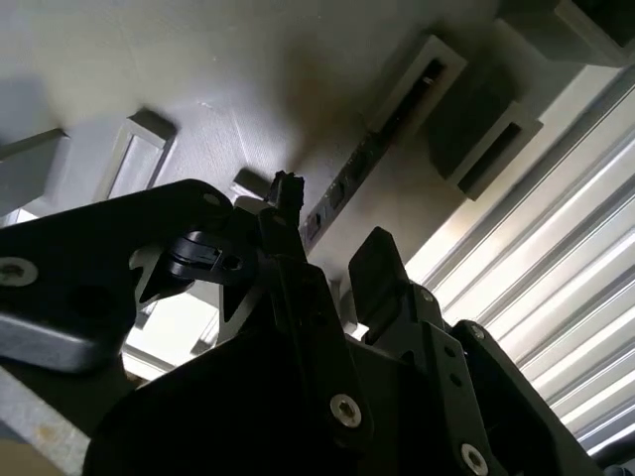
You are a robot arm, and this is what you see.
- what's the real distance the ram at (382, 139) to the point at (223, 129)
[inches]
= 2.5
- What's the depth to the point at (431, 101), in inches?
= 5.2
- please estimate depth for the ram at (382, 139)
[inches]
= 5.8
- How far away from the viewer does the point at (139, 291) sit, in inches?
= 3.3
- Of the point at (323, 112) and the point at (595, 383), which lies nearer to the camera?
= point at (323, 112)
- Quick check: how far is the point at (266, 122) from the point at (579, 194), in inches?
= 5.6
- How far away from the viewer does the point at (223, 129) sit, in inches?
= 6.3
